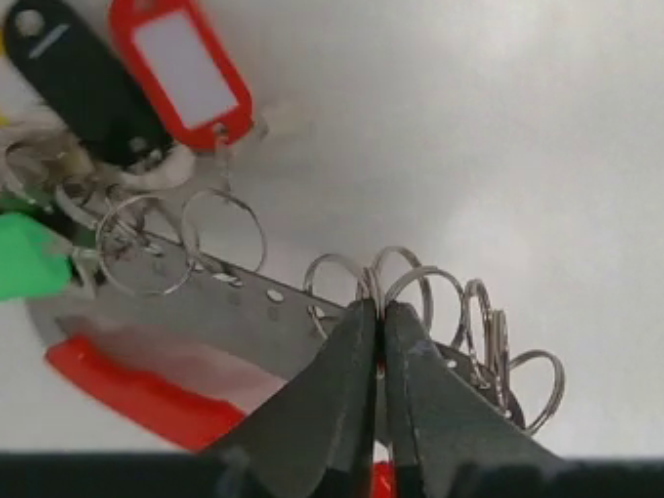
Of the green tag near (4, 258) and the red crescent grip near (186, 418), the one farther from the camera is the red crescent grip.
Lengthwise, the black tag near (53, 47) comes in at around 5 cm.
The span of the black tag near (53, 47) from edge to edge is 2 cm.
